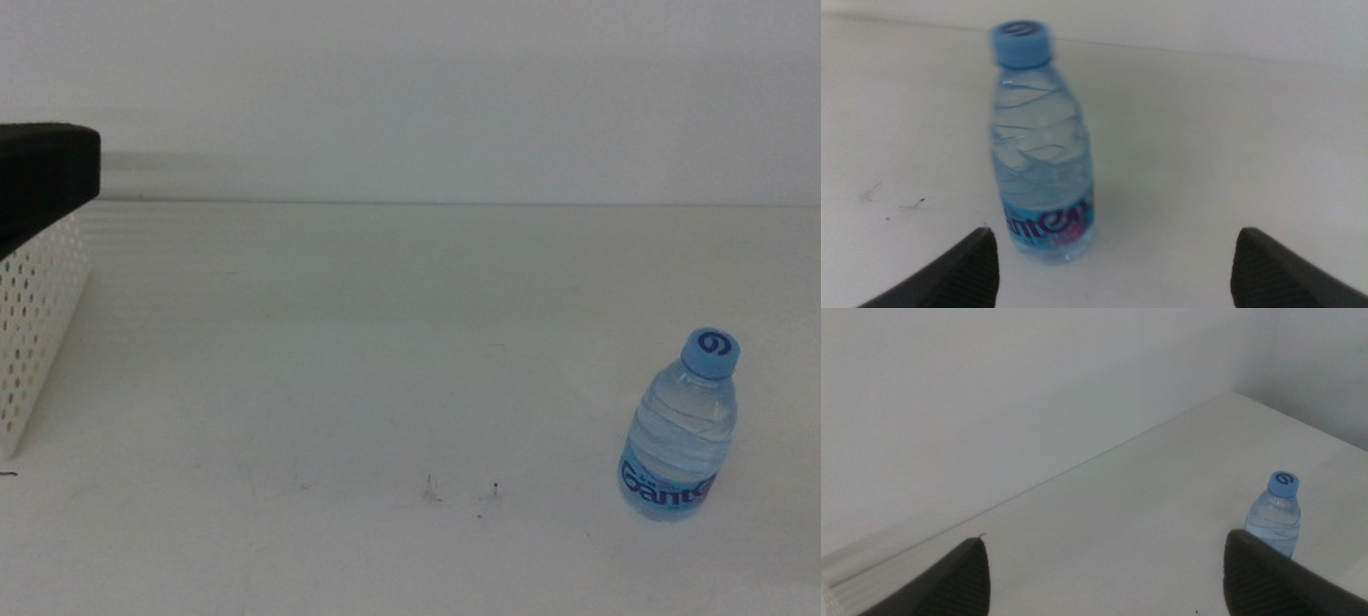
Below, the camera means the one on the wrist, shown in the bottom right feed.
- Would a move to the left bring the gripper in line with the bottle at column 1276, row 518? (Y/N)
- N
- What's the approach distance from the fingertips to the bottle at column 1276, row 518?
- 299 millimeters
